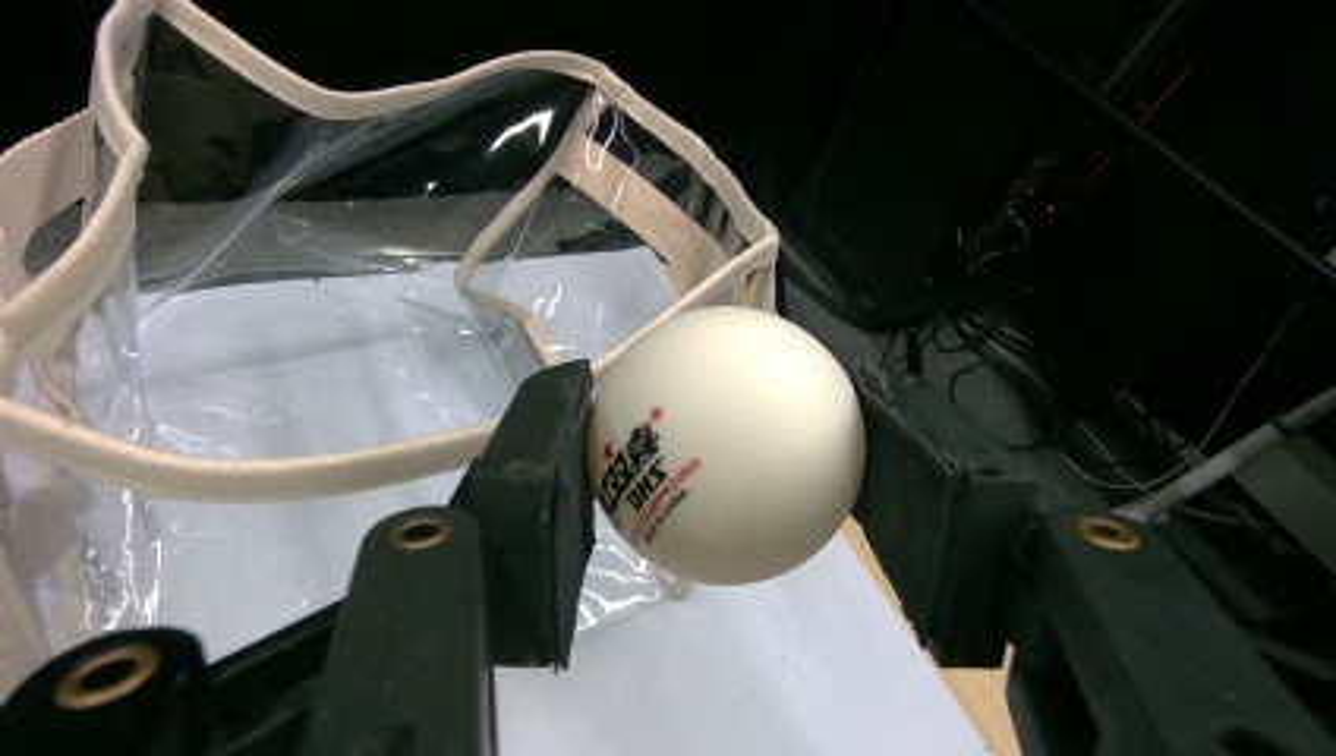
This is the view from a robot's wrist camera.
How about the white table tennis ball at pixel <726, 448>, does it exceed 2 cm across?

Yes

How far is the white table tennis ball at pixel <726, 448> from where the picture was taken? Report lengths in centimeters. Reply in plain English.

Roughly 8 cm from the viewpoint.

